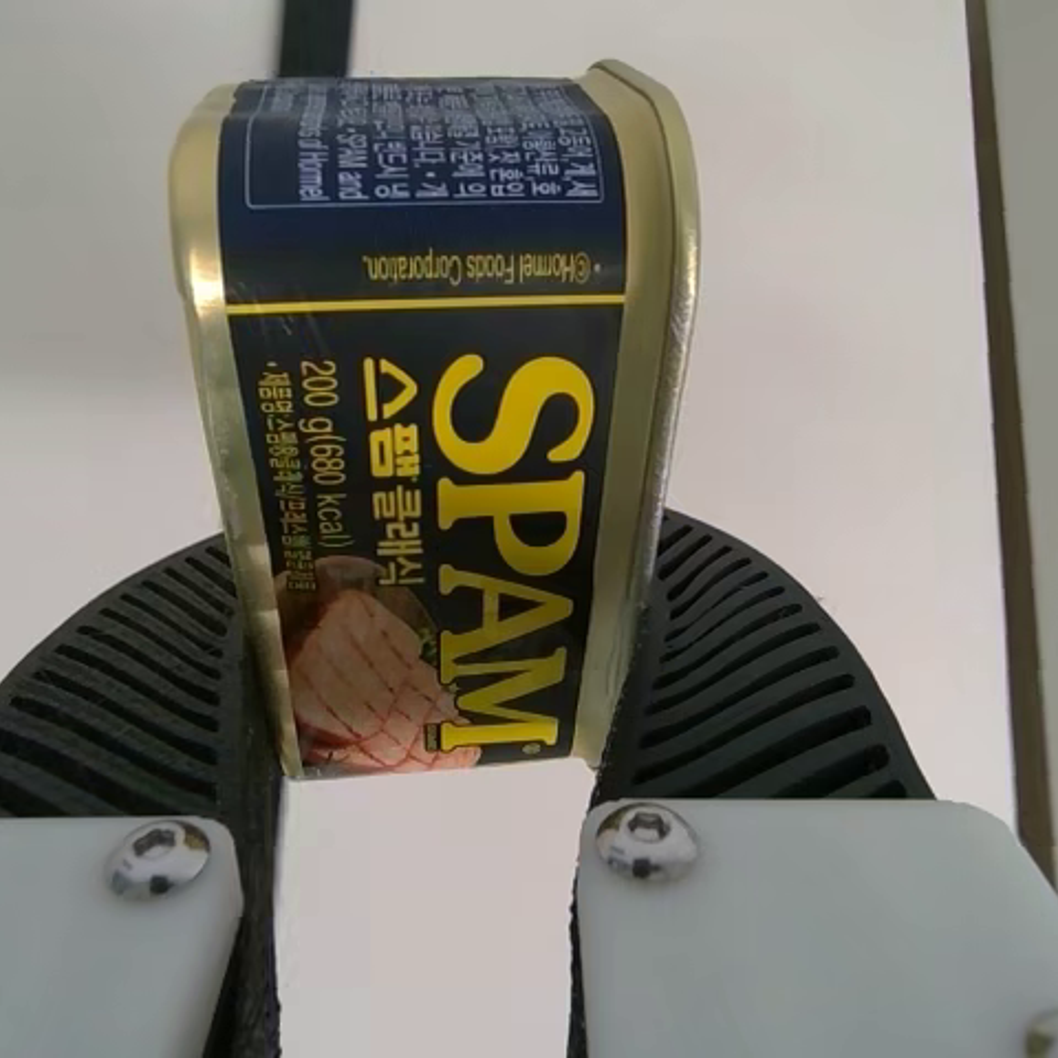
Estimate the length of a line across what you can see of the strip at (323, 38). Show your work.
True span ≈ 2.4 cm
Edge pixels: (278, 38), (351, 38)
Span in pixels = 351 − 278 = 73 px
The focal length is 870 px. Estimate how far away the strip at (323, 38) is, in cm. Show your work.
Distance from the camera = focal length × true span ÷ span in pixels = 870 × 2.4 ÷ 73 = 28.6 cm
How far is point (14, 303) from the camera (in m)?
0.240
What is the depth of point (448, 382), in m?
0.081
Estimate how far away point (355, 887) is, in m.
0.255
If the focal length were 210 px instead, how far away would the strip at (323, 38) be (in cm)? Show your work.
Distance from the camera = focal length × true span ÷ span in pixels = 210 × 2.4 ÷ 73 = 6.9 cm
